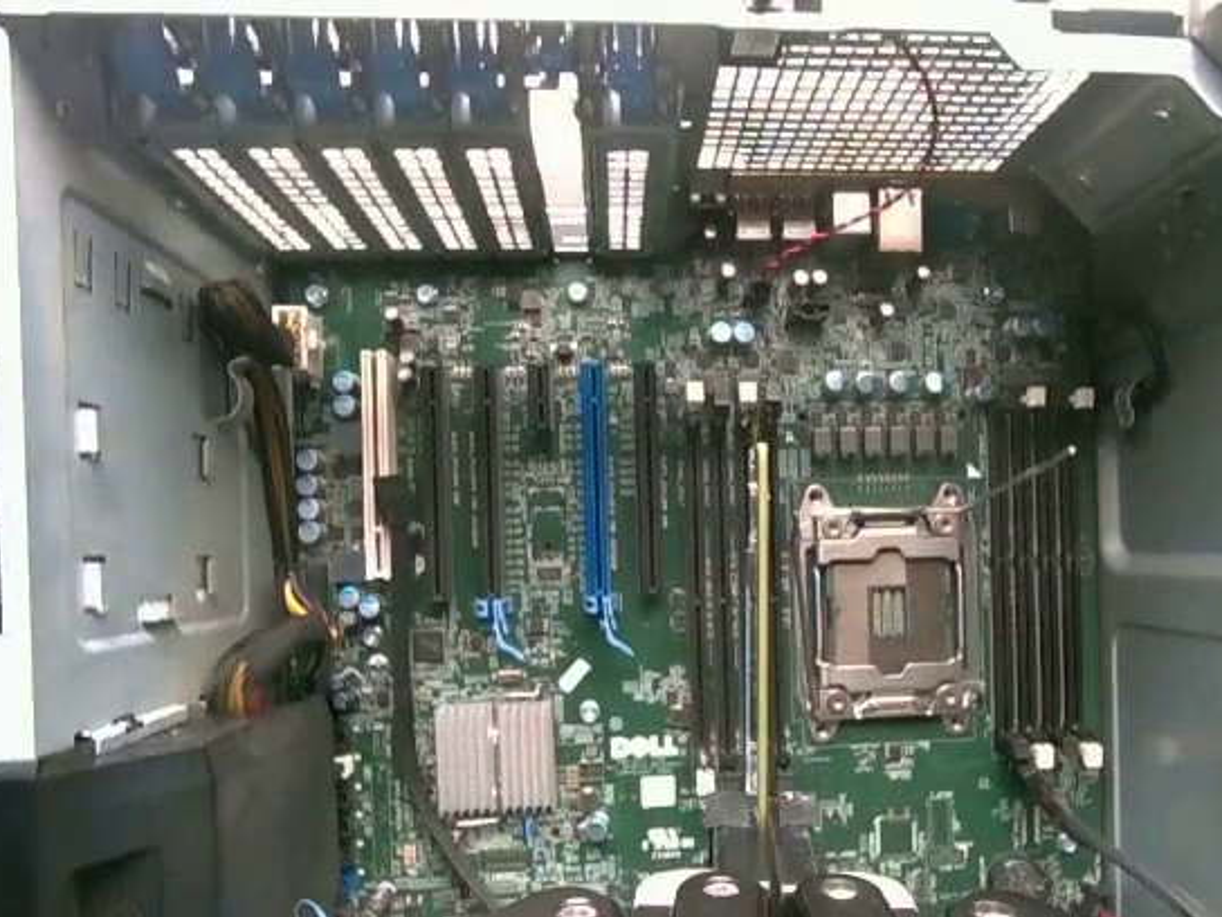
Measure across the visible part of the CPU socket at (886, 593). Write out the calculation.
Physical span ≈ 8.4 cm
Opposite edges: (884, 508), (891, 717)
Span in the image = √((891 - 884)² + (717 - 508)²) = 209 px
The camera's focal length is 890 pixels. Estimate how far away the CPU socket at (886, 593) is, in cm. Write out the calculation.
Distance from the camera = focal length · physical span / span in the image = 890 · 8.4 / 209 = 35.8 cm
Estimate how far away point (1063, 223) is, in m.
0.365
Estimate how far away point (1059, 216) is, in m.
0.357
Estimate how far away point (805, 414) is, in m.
0.357
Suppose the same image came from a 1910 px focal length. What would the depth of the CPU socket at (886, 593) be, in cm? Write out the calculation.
Distance from the camera = focal length · physical span / span in the image = 1910 · 8.4 / 209 = 76.8 cm
